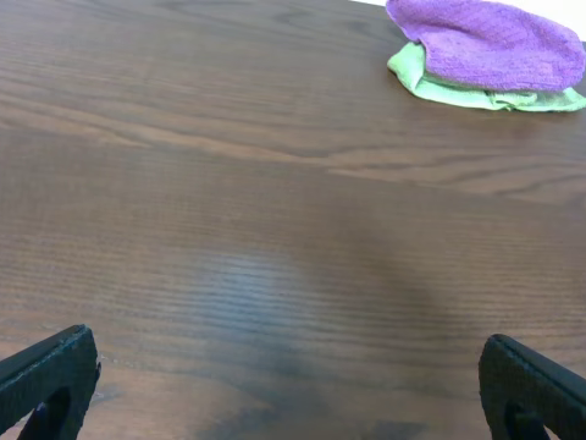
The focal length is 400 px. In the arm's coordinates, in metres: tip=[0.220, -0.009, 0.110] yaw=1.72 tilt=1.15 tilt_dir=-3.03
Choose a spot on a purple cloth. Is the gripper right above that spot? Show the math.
Purple cloth: at (497, 48)
Spot straight below the gripper: below the picture
Error right in the picture ≈ 0.225 m
Error up in the picture ≈ 0.369 m
Picture right, in the arm's axes = (cos(yaw), sin(yaw)) = (cos(1.72), sin(1.72)) = (-0.149, 0.989)
Picture up, in the arm's axes = (-sin(yaw), cos(yaw)) = (-0.989, -0.149)
Move = error right × picture right + error up × picture up = 0.225 × (-0.149, 0.989) + 0.369 × (-0.989, -0.149) = (-0.398, 0.168) m
Target = tip + move = (0.220, -0.009) + (-0.398, 0.168) = (-0.178, 0.159) m
Length of the move = √((-0.398)² + 0.168²) = 0.432 m
Lined up (within 0.02 m)? 0.432 ≥ 0.02, so no
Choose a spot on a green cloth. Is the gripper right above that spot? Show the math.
Green cloth: at (429, 87)
Spot straight below the gripper: below the picture
Error right in the picture ≈ 0.154 m
Error up in the picture ≈ 0.329 m
Picture right, in the arm's axes = (cos(yaw), sin(yaw)) = (cos(1.72), sin(1.72)) = (-0.149, 0.989)
Picture up, in the arm's axes = (-sin(yaw), cos(yaw)) = (-0.989, -0.149)
Move = error right × picture right + error up × picture up = 0.154 × (-0.149, 0.989) + 0.329 × (-0.989, -0.149) = (-0.348, 0.103) m
Target = tip + move = (0.220, -0.009) + (-0.348, 0.103) = (-0.128, 0.094) m
Length of the move = √((-0.348)² + 0.103²) = 0.363 m
Lined up (within 0.02 m)? 0.363 ≥ 0.02, so no
